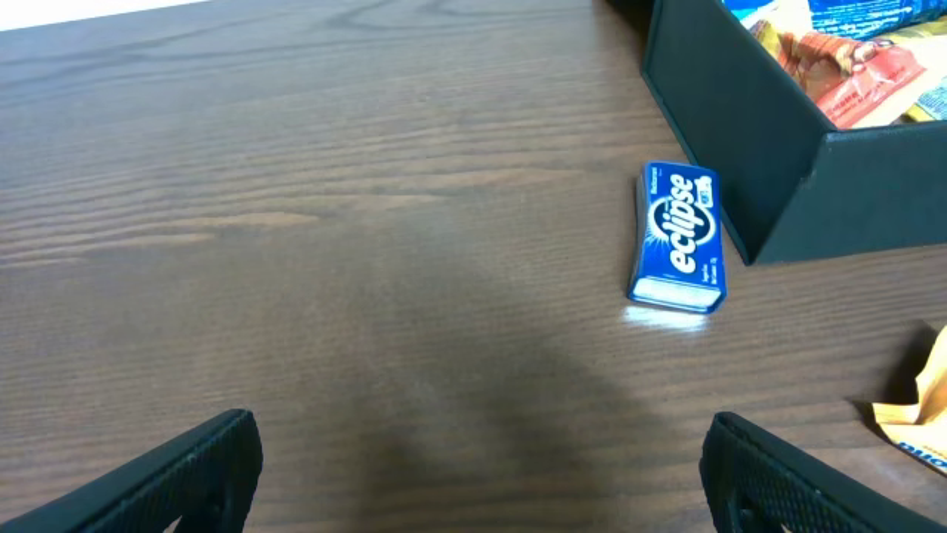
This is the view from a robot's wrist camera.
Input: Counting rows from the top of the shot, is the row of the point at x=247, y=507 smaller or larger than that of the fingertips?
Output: larger
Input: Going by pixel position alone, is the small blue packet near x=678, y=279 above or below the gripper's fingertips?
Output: above
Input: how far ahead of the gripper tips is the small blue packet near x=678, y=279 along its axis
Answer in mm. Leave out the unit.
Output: 116
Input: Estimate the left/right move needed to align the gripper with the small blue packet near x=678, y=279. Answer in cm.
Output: right: 9
